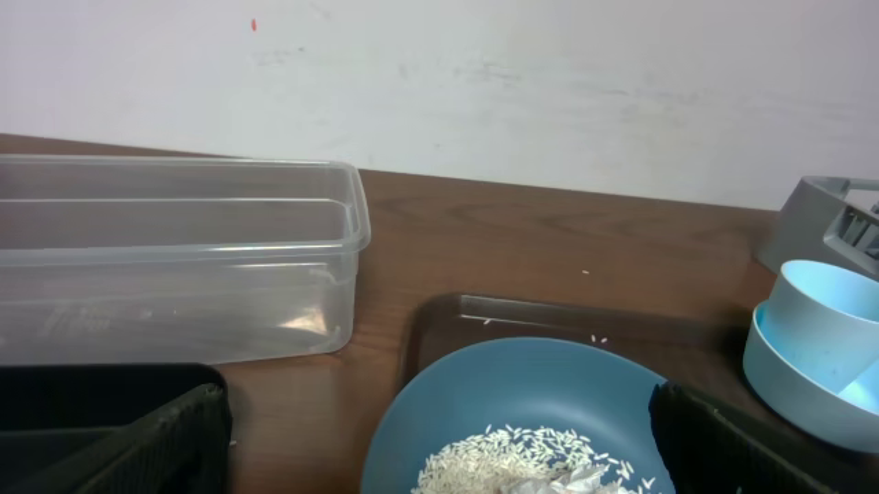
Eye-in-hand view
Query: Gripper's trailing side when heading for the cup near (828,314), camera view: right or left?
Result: left
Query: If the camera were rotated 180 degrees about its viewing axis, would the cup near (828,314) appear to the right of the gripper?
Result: no
